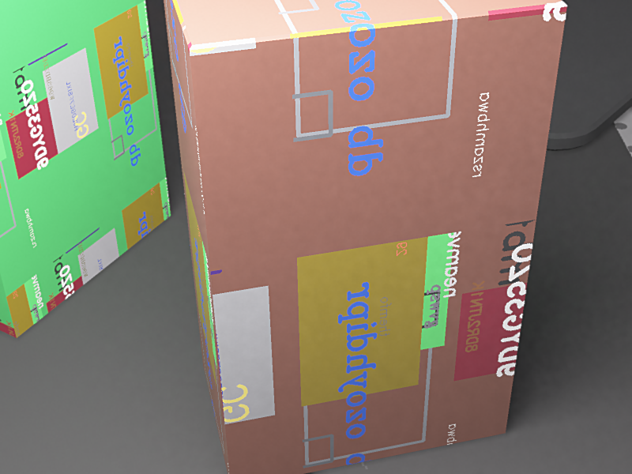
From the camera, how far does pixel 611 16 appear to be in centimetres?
60.2

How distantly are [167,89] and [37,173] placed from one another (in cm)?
19.5

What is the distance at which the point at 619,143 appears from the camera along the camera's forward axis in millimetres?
502

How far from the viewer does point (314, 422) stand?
0.318 metres

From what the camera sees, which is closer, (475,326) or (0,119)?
(475,326)

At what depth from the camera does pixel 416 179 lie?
0.894 feet

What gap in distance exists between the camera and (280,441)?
319 mm

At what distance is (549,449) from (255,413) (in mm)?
104

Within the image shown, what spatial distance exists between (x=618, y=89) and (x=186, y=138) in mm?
316

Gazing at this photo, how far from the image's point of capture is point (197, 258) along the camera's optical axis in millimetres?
317

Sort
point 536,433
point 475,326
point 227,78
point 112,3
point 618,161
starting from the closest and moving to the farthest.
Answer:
point 227,78 → point 475,326 → point 536,433 → point 112,3 → point 618,161

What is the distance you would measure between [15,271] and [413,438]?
0.161m

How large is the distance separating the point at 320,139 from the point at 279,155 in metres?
0.011

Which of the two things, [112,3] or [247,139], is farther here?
[112,3]

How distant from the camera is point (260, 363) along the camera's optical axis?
298 mm

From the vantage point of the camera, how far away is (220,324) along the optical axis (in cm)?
28.5

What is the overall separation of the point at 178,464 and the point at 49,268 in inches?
4.07

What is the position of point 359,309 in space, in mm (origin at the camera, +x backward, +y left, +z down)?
(-295, -13, 21)

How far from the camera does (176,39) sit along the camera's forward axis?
0.872ft

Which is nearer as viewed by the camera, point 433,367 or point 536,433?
point 433,367

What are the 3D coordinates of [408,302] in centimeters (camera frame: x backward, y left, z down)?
(-29.8, -2.8, 1.9)

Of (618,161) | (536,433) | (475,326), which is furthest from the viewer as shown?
(618,161)

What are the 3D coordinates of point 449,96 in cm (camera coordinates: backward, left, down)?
(-25.9, -3.5, -3.7)
